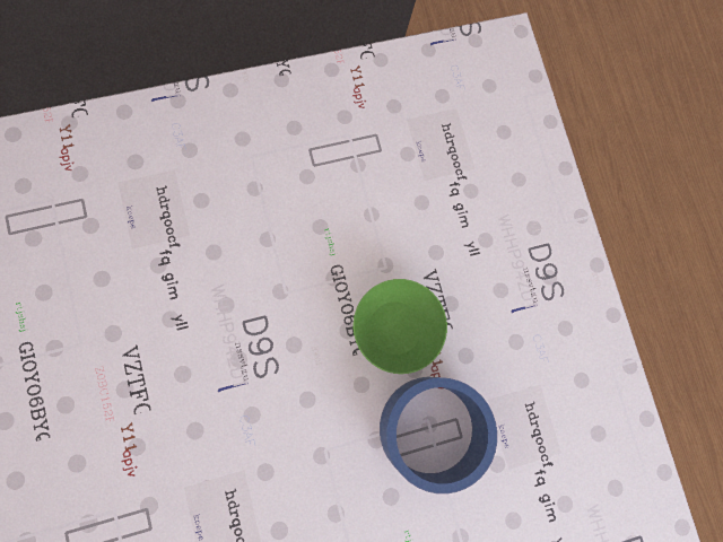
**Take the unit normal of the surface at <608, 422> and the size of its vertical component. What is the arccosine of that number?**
0°

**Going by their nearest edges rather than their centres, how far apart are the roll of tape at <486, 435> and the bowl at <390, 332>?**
0.8 cm

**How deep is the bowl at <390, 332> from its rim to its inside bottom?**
3.0 cm

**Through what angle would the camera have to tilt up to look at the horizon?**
79°

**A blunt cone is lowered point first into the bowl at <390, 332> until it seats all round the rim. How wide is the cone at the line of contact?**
7.9 cm

